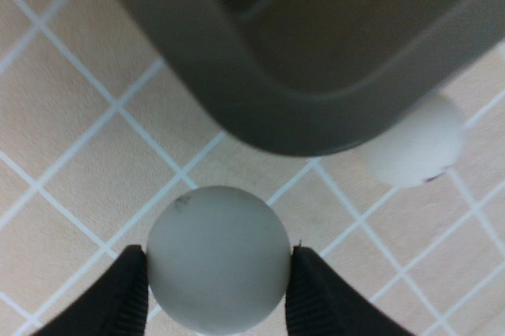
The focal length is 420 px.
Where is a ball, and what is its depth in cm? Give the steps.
Location: (218, 250)
Endpoints: (147, 260), (290, 260)
Apparent span = 290 - 147 = 143 px
Physical span ≈ 3.6 cm
Depth = focal length · physical span / apparent span = 420 · 3.6 / 143 = 10.6 cm
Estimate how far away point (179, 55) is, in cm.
8.0
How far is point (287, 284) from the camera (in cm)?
10.8
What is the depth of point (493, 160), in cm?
20.0
